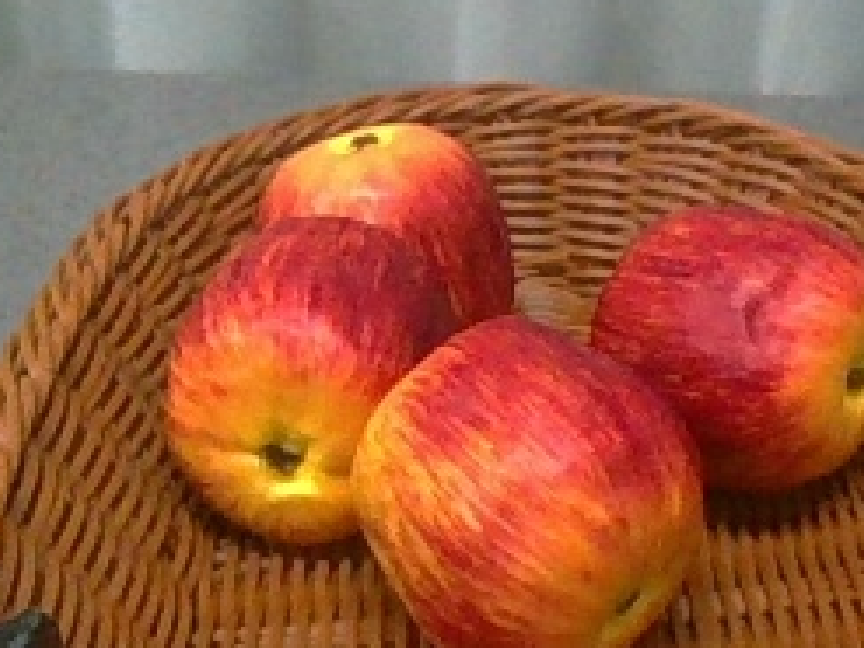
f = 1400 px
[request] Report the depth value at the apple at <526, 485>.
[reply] roughly 25.9 cm
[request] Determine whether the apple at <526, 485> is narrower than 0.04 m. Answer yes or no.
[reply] no
